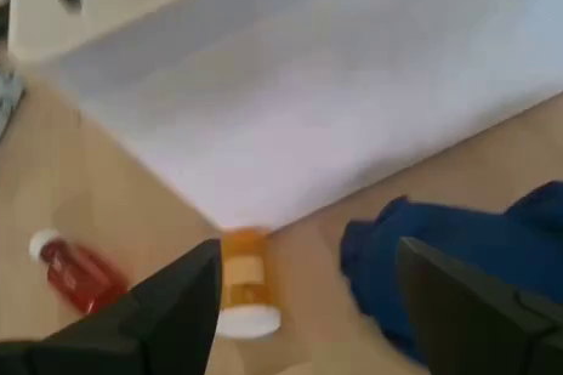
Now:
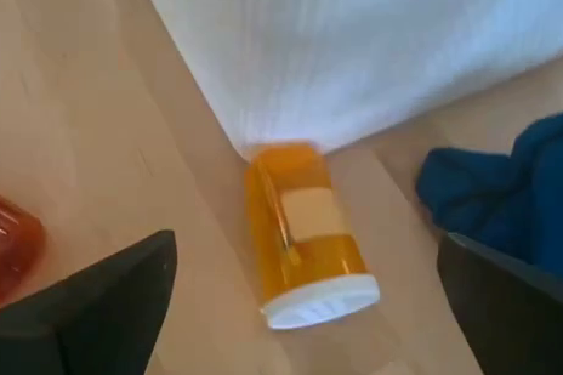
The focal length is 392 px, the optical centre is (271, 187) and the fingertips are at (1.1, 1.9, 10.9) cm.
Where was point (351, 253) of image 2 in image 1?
[261, 294]
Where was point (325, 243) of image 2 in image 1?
[243, 288]
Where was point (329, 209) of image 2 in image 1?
[254, 267]
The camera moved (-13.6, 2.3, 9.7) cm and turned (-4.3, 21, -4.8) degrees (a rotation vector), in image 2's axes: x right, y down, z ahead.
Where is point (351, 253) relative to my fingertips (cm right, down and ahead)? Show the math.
In image 1: (261, 294)
Lens distortion: small
Corrected for the turn = (261, 294) rotated by (4.3, -21, 4.8) degrees = (102, 263)
Parallax in x = 102 - 351 = -249 px
Pixels from centre = 102 - 271 = -169 px
Depth = (focal length * move right - pixels from centre * move ahead) / parallax = (392 * (-13.6) - (-169) * 9.7) / (-249) = (-5331.2 - (-1639.3)) / (-249) = -3691.9 / (-249) = 14.8 cm
Right of the camera = (x - centre x) * depth / focal length = (351 - 271) * 14.8 / 392 = 3.0 cm
Down from the camera = (y - centre y) * depth / focal length = (253 - 187) * 14.8 / 392 = 2.5 cm
Offset = (right, down, depth) - fingertips = (3.0, 2.5, 14.8) - (1.1, 1.9, 10.9) = (1.9, 0.6, 3.9) cm
Is that point where the fingertips would close? no
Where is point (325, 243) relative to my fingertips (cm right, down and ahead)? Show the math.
In image 1: (243, 288)
Lens distortion: small
Corrected for the turn = (243, 288) rotated by (4.3, -21, 4.8) degrees = (81, 256)
Parallax in x = 81 - 325 = -244 px
Pixels from centre = 81 - 271 = -190 px
Depth = (focal length * move right - pixels from centre * move ahead) / parallax = (392 * (-13.6) - (-190) * 9.7) / (-244) = (-5331.2 - (-1843)) / (-244) = -3488.2 / (-244) = 14.3 cm
Right of the camera = (x - centre x) * depth / focal length = (325 - 271) * 14.3 / 392 = 2.0 cm
Down from the camera = (y - centre y) * depth / focal length = (243 - 187) * 14.3 / 392 = 2.0 cm
Offset = (right, down, depth) - fingertips = (2.0, 2.0, 14.3) - (1.1, 1.9, 10.9) = (0.9, 0.1, 3.4) cm
Is that point where the fingertips would close? no
